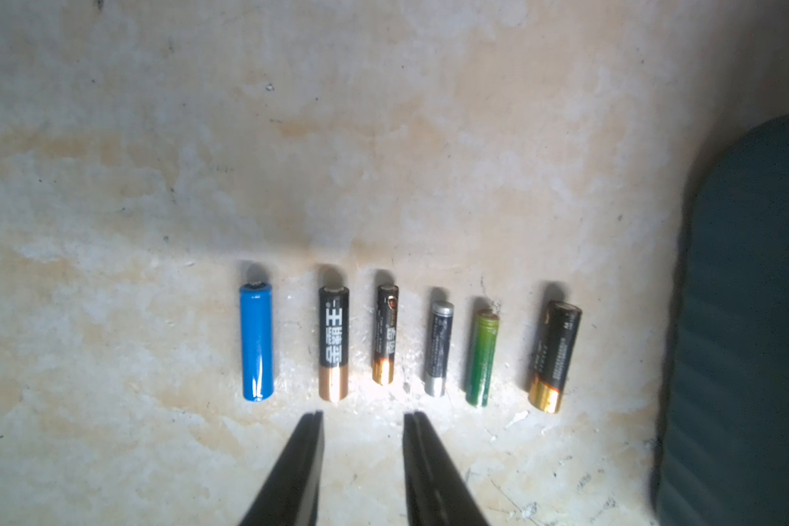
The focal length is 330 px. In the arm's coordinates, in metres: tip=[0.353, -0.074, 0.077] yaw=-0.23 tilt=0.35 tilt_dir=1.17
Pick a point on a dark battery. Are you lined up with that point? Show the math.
Dark battery: at (388, 292)
Spot straight below the gripper: (364, 338)
Error right in the image ≈ 0.011 m
Error up in the image ≈ 0.024 m
Image right, in the arm's axes = (cos(yaw), sin(yaw)) = (cos(-0.23), sin(-0.23)) = (0.974, -0.228)
Image up, in the arm's axes = (-sin(yaw), cos(yaw)) = (0.228, 0.974)
Move = error right * image right + error up * image up = 0.011 * (0.974, -0.228) + 0.024 * (0.228, 0.974) = (0.016, 0.021) m
Goal = tip + move = (0.353, -0.074) + (0.016, 0.021) = (0.369, -0.053) m
Length of the move = sqrt(0.016^2 + 0.021^2) = 0.026 m
Lined up (within 0.02 m)? 0.026 >= 0.02, so no
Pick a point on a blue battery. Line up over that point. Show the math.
Blue battery: at (255, 292)
Spot straight below the gripper: (364, 338)
Error right in the image ≈ -0.046 m
Error up in the image ≈ 0.026 m
Image right, in the arm's axes = (cos(yaw), sin(yaw)) = (cos(-0.23), sin(-0.23)) = (0.974, -0.228)
Image up, in the arm's axes = (-sin(yaw), cos(yaw)) = (0.228, 0.974)
Move = error right * image right + error up * image up = -0.046 * (0.974, -0.228) + 0.026 * (0.228, 0.974) = (-0.039, 0.036) m
Goal = tip + move = (0.353, -0.074) + (-0.039, 0.036) = (0.314, -0.038) m
Length of the move = sqrt((-0.039)^2 + 0.036^2) = 0.053 m
Lined up before moving (within 0.02 m)? 0.053 >= 0.02, so no
